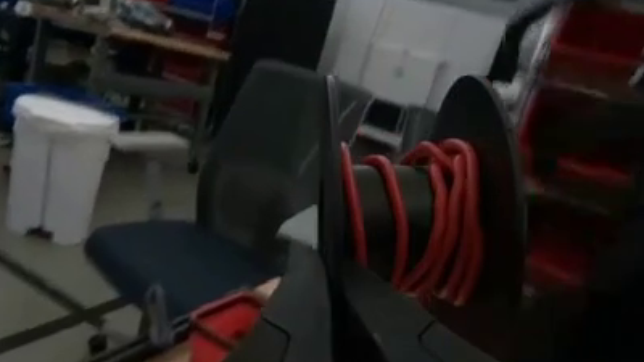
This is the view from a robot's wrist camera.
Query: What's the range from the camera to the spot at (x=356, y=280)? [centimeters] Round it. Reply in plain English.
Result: In camera coordinates, the spot at (x=356, y=280) has a depth of 9 cm.
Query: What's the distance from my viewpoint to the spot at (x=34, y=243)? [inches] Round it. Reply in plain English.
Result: The estimated depth of the spot at (x=34, y=243) from the camera is 89 in.
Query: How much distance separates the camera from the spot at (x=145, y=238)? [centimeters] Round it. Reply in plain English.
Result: From the lens, the spot at (x=145, y=238) is about 142 cm away.
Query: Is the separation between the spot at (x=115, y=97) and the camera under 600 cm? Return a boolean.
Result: True
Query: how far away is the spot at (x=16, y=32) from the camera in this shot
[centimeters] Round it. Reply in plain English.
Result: In camera coordinates, the spot at (x=16, y=32) has a depth of 324 cm.
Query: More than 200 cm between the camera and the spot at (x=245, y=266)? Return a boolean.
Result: False
